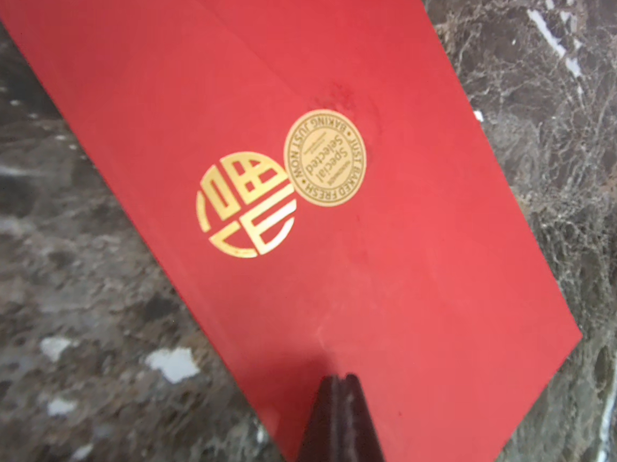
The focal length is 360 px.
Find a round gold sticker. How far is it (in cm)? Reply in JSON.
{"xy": [325, 158], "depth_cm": 10.3}
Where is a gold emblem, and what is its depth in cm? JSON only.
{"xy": [245, 204], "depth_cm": 9.2}
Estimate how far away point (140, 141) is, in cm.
8.4
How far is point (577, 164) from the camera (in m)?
0.155
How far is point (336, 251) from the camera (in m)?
0.102
